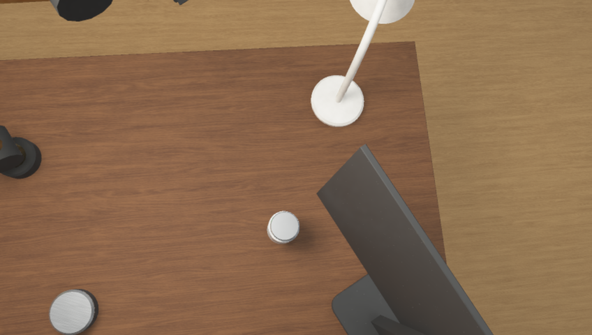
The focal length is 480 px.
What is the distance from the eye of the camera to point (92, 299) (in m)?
0.932

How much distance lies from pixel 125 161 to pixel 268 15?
127.7 centimetres

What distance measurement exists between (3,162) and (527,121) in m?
1.989

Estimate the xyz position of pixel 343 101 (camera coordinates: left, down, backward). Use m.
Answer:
(-0.107, -0.148, -1.064)

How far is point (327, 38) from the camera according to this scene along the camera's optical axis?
2.089 metres

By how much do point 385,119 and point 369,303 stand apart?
0.406 m

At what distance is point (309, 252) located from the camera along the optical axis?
1012mm

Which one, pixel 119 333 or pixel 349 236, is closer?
pixel 349 236

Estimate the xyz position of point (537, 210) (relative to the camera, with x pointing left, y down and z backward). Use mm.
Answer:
(-1029, 183, -2023)

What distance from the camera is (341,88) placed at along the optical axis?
39.09 inches

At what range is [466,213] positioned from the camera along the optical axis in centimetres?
199.3

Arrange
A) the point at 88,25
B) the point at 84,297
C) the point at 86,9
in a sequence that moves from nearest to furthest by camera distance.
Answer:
1. the point at 86,9
2. the point at 84,297
3. the point at 88,25

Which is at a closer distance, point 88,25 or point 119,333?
point 119,333

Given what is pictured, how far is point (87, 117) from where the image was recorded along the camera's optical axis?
1.025m

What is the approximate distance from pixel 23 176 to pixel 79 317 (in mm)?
311

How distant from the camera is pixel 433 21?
2149mm

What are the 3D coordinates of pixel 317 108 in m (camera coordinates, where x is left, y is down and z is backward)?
(-0.049, -0.131, -1.055)

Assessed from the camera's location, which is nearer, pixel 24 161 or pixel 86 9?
pixel 86 9

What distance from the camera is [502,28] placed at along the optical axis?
2173 mm

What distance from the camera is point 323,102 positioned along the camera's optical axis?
105.9cm

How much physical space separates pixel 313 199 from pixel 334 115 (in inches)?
7.55

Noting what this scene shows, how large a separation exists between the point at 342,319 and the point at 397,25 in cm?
153.3

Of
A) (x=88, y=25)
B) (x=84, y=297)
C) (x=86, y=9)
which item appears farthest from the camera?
(x=88, y=25)
